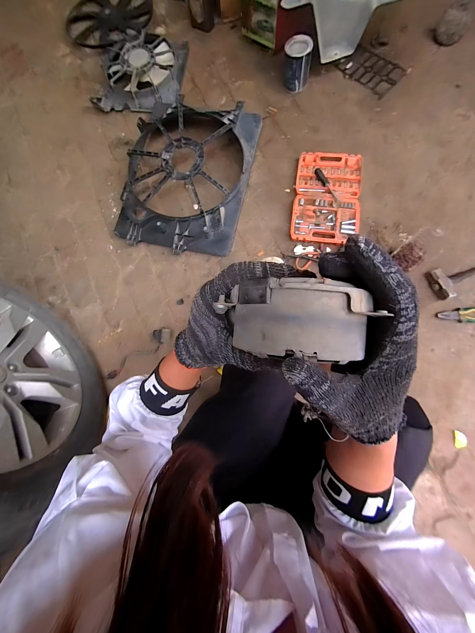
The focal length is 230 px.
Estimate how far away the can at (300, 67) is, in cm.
95.5
